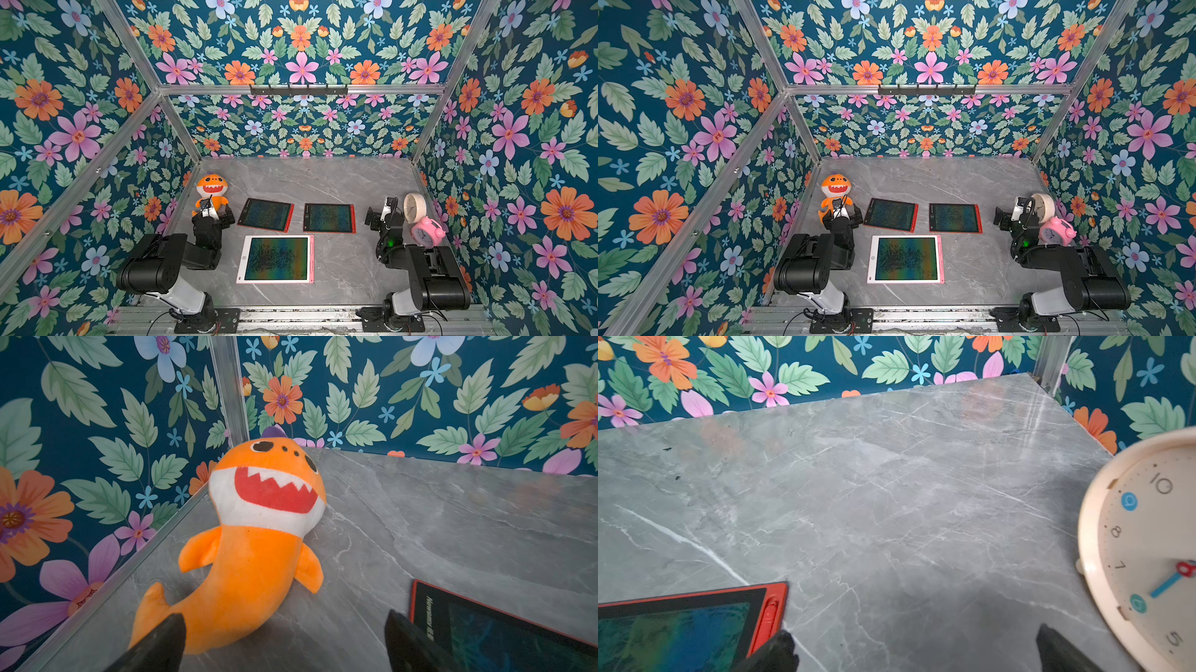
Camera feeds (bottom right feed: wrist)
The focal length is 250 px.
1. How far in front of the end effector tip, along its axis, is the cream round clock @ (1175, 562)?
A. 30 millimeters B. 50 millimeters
B. 50 millimeters
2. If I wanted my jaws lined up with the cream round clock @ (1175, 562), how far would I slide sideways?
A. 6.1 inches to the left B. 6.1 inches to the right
B. 6.1 inches to the right
